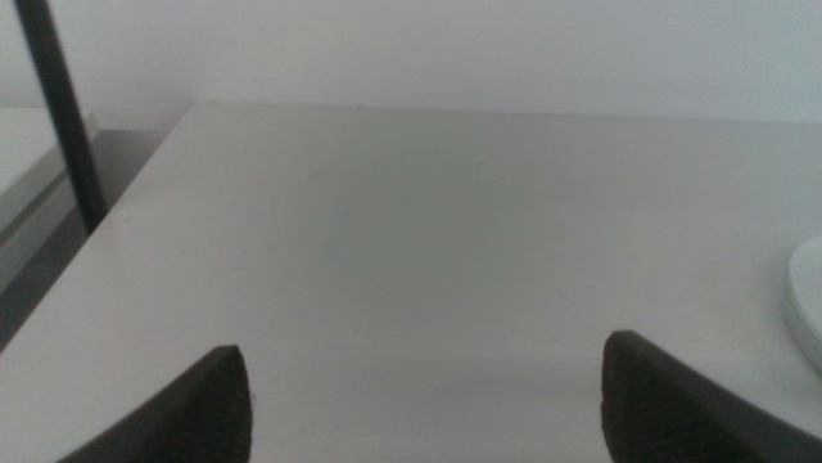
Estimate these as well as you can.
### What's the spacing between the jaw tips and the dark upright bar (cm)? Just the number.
38

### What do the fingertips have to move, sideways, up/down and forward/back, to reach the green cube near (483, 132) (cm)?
Not in this picture.

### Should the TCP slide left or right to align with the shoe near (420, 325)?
Not visible.

